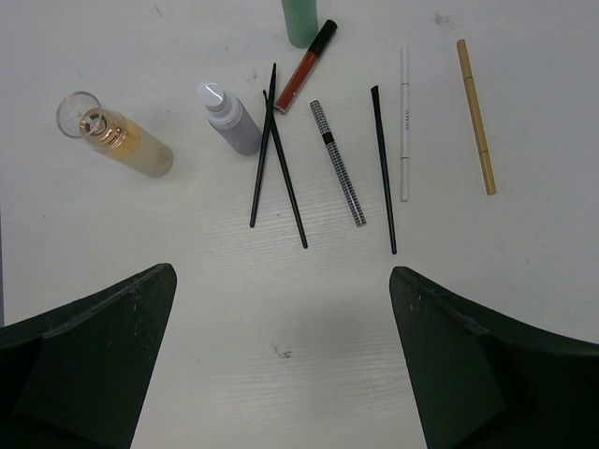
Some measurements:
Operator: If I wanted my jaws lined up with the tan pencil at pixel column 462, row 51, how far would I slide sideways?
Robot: 0.16 meters to the right
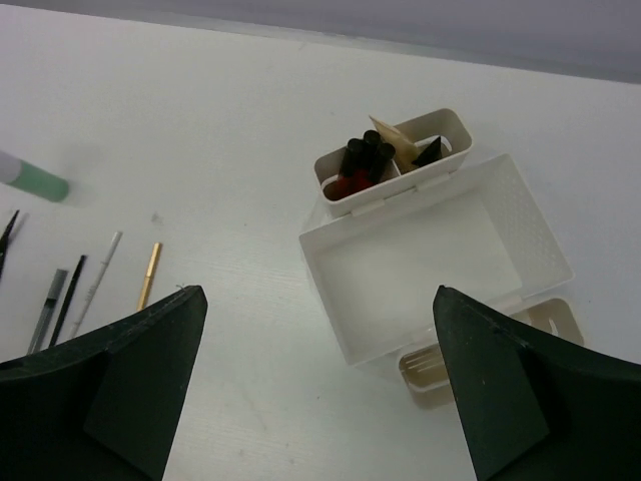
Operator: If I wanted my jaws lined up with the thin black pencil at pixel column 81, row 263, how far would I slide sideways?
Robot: 0.28 meters to the left
